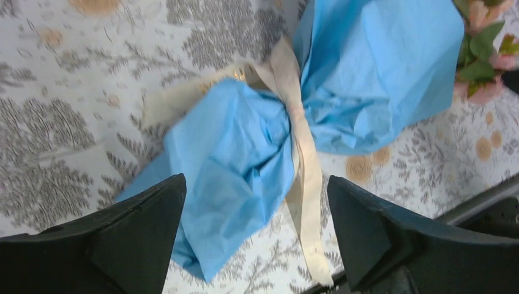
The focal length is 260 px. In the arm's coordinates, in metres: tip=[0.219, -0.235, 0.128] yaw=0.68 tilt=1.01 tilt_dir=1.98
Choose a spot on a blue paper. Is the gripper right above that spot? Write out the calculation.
Blue paper: at (232, 154)
Spot straight below the gripper: (228, 179)
Offset right in the picture ≈ 0.004 m
Offset up in the picture ≈ 0.020 m
Picture right, in the arm's axes = (cos(yaw), sin(yaw)) = (cos(0.68), sin(0.68)) = (0.778, 0.629)
Picture up, in the arm's axes = (-sin(yaw), cos(yaw)) = (-0.629, 0.778)
Move = offset right × picture right + offset up × picture up = 0.004 × (0.778, 0.629) + 0.020 × (-0.629, 0.778) = (-0.009, 0.018) m
Target = tip + move = (0.219, -0.235) + (-0.009, 0.018) = (0.210, -0.217) m
Length of the move = √((-0.009)² + 0.018²) = 0.02012 m
Lined up (within 0.02 m)? 0.02012 ≥ 0.02, so no
